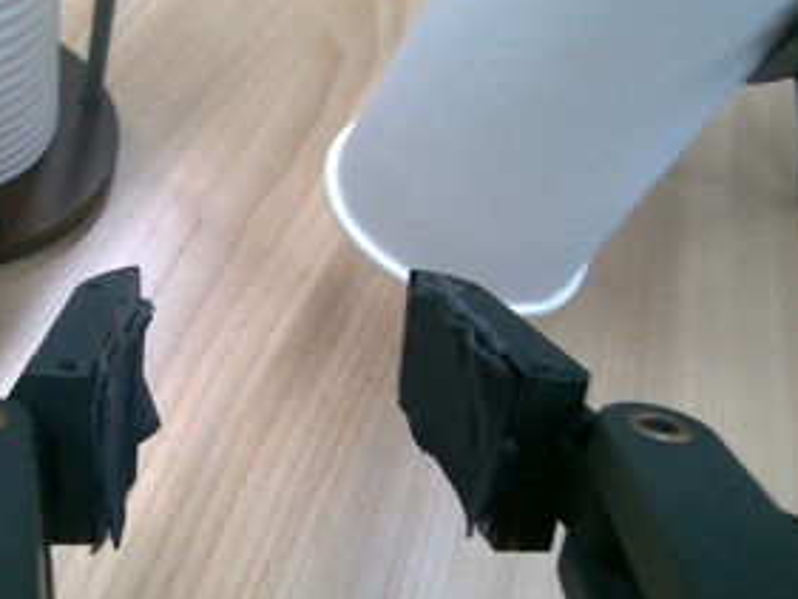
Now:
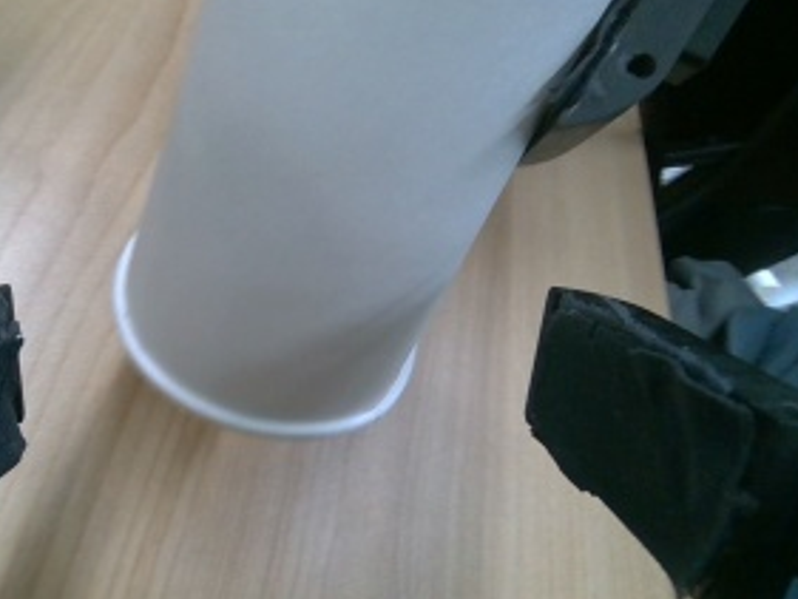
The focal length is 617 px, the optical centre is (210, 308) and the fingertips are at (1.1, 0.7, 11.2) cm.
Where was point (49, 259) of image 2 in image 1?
[203, 295]
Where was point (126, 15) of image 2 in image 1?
[283, 78]
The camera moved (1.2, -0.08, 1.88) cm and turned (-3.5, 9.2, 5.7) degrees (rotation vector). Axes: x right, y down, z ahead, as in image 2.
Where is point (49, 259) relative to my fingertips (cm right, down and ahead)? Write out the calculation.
Match in image 1: (203, 295)
Lens distortion: small
With the camera's turn undone = (203, 295) rotated by (3.5, -9.2, -5.7) degrees = (100, 262)
Parallax in x = 100 - 49 = 51 px
Pixels from centre = 100 - 210 = -110 px
Depth = (focal length * move right - pixels from centre * move ahead) / parallax = (617 * 1.2 - (-110) * 1.88) / 51 = (740.4 - (-206.8)) / 51 = 947.2 / 51 = 18.6 cm
Right of the camera = (x - centre x) * depth / focal length = (49 - 210) * 18.6 / 617 = -4.9 cm
Down from the camera = (y - centre y) * depth / focal length = (259 - 308) * 18.6 / 617 = -1.5 cm
Offset = (right, down, depth) - fingertips = (-4.9, -1.5, 18.6) - (1.1, 0.7, 11.2) = (-6.0, -2.2, 7.4) cm
Between the fingers? no
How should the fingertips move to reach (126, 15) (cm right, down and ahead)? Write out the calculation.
Match in image 1: (283, 78)
Lens distortion: small
With the camera's turn undone = (283, 78) rotated by (3.5, -9.2, -5.7) degrees = (159, 33)
Parallax in x = 159 - 126 = 33 px
Pixels from centre = 159 - 210 = -51 px
Depth = (focal length * move right - pixels from centre * move ahead) / parallax = (617 * 1.2 - (-51) * 1.88) / 33 = (740.4 - (-95.88)) / 33 = 836.28 / 33 = 25.3 cm
Right of the camera = (x - centre x) * depth / focal length = (126 - 210) * 25.3 / 617 = -3.4 cm
Down from the camera = (y - centre y) * depth / focal length = (15 - 308) * 25.3 / 617 = -12.0 cm
Offset = (right, down, depth) - fingertips = (-3.4, -12.0, 25.3) - (1.1, 0.7, 11.2) = (-4.5, -12.7, 14.1) cm
Between the fingers? no
